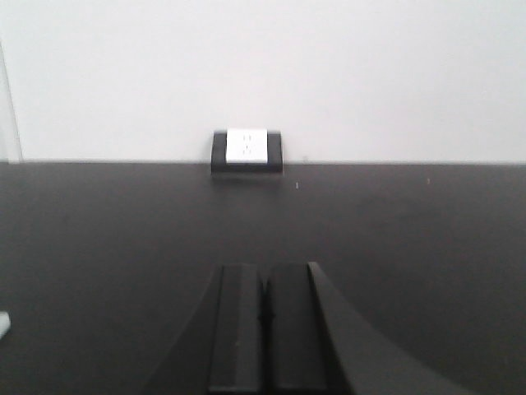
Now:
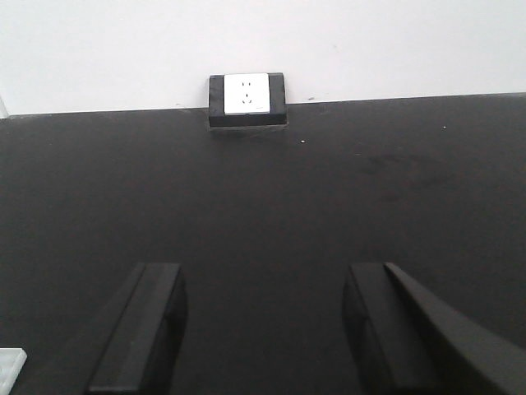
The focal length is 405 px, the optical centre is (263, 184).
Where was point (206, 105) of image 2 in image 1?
[209, 157]
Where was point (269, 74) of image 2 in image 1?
[268, 132]
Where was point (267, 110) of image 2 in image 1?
[265, 160]
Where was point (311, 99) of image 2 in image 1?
[305, 158]
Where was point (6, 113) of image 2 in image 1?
[21, 157]
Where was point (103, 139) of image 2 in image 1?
[109, 177]
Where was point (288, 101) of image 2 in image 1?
[284, 159]
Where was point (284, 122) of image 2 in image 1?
[280, 172]
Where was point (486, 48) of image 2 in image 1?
[462, 119]
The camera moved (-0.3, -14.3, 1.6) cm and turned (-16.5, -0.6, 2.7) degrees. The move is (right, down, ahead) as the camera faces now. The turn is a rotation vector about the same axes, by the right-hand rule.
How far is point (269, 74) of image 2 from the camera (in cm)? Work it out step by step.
Same point in image 1: (268, 132)
Lens distortion: small
Without the rotation = (268, 132) rotated by (16.5, 0.6, -2.7) degrees = (267, 5)
Shift in y = 5 - 74 = -69 px
Pixels from centre = 5 - 184 = -179 px
Depth = (focal length * move down - pixels from centre * move ahead) / shift = (405 * (-14.3) - (-179) * 1.6) / (-69) = (-5791.5 - (-286.4)) / (-69) = -5505.1 / (-69) = 79.8 cm
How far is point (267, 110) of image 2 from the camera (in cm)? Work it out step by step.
Same point in image 1: (265, 160)
Lens distortion: small
Without the rotation = (265, 160) rotated by (16.5, 0.6, -2.7) degrees = (265, 37)
Shift in y = 37 - 110 = -73 px
Pixels from centre = 37 - 184 = -147 px
Depth = (focal length * move down - pixels from centre * move ahead) / shift = (405 * (-14.3) - (-147) * 1.6) / (-73) = (-5791.5 - (-235.2)) / (-73) = -5556.3 / (-73) = 76.1 cm
